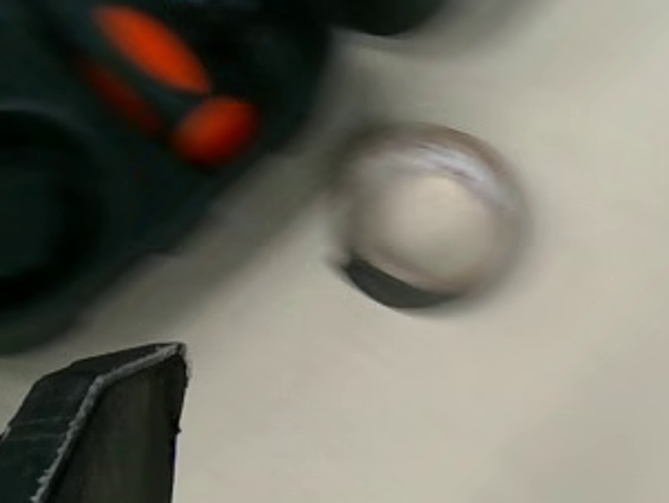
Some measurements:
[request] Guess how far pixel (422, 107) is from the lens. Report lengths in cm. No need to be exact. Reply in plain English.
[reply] I'd estimate 27 cm.
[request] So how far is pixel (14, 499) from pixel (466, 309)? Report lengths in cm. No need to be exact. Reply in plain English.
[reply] 19 cm or so.
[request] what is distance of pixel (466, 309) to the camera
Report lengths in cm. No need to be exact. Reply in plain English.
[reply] Roughly 24 cm from the viewpoint.
